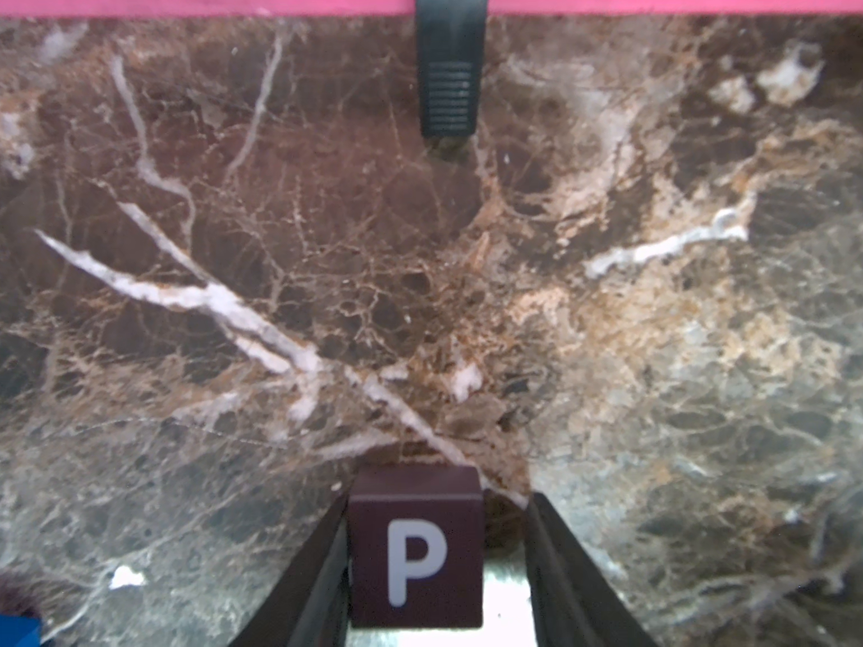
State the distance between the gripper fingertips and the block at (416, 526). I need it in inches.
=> The gap is 0.5 in.
